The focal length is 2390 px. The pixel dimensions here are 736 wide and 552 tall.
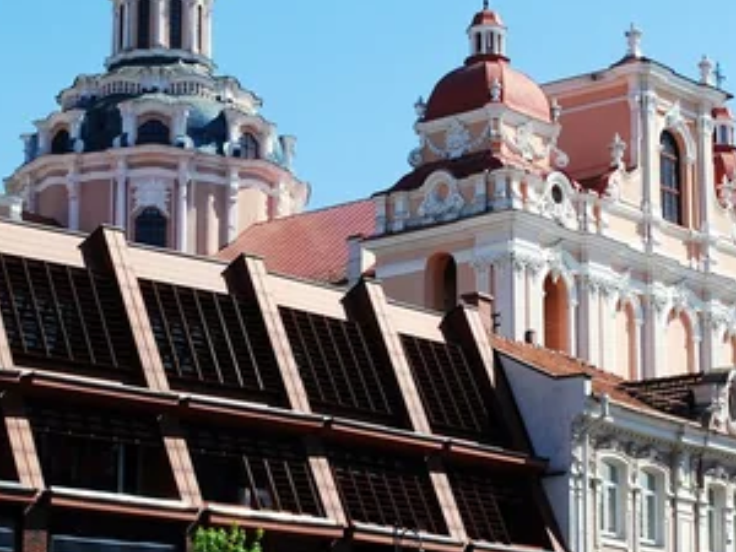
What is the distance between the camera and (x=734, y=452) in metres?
68.1

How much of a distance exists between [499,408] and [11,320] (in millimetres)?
16533

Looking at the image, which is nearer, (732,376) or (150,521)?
(150,521)

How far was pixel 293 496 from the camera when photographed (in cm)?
5423

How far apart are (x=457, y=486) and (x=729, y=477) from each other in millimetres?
12459

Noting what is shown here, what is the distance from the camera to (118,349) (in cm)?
5269

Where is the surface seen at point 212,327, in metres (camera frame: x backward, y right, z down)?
(-55.28, -3.60, 1.19)

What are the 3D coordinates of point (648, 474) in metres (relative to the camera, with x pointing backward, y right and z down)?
(-65.58, 7.70, 5.45)

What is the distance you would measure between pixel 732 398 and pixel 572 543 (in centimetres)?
1028

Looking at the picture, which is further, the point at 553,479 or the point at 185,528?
the point at 553,479

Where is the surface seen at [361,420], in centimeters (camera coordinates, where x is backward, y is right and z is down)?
(-5754, -15, 348)

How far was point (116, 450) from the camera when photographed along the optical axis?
51.5m

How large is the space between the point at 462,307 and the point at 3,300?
16.3 meters

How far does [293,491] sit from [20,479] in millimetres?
7873

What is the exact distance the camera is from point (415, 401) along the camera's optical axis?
59.3 meters

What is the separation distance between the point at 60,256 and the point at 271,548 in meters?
8.00

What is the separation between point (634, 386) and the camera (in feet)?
229

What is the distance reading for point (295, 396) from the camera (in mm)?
55535

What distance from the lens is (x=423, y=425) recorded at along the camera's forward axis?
2312 inches

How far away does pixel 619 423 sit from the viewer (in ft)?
208
